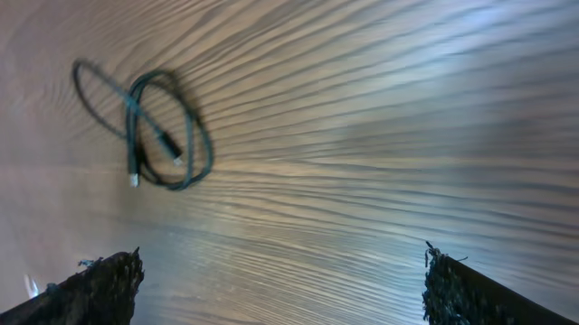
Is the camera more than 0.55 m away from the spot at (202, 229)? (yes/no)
No.

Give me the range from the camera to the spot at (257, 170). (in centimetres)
About 23.7 cm from the camera.

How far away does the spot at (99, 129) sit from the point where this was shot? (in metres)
About 0.369 m from the camera.

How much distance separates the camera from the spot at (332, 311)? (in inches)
I'd estimate 9.1 in.

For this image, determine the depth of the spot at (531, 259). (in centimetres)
Around 14.8 cm.

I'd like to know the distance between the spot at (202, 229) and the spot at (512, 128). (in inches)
I get 10.5 in.

